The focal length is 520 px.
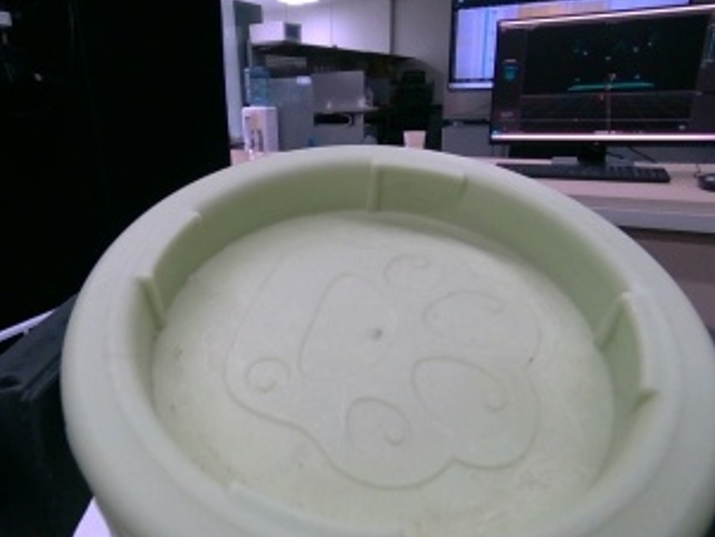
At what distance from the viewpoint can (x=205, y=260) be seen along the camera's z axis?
0.098 m

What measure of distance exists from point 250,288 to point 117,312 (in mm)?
26

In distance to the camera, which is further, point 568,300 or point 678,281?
point 678,281

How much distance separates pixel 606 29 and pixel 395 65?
3.306 meters

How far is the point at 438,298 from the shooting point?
3.79 inches

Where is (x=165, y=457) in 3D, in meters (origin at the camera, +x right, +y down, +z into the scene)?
(-0.023, 0.022, 0.058)

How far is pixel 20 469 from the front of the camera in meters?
0.064

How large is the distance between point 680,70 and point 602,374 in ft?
5.499

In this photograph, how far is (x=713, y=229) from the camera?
1.195 m

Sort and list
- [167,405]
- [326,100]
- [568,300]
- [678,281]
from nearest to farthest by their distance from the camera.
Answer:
[167,405]
[568,300]
[678,281]
[326,100]

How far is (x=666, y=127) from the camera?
150.0 cm

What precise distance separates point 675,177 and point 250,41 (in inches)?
153.02

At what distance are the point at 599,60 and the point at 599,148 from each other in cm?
24.2

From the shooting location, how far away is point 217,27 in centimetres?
109.4

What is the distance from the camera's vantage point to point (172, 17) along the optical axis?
1113mm

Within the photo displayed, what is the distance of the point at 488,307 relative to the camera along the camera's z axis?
9.6 centimetres

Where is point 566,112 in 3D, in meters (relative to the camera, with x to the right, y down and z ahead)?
(0.598, -0.450, 1.551)

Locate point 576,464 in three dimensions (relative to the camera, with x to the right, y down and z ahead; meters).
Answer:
(0.030, 0.028, 0.075)

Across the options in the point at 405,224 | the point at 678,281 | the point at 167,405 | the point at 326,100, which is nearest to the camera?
the point at 167,405

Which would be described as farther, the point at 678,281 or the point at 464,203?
the point at 678,281

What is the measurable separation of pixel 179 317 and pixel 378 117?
416.2 centimetres

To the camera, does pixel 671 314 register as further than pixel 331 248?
No

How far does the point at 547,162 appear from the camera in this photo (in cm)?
160.5
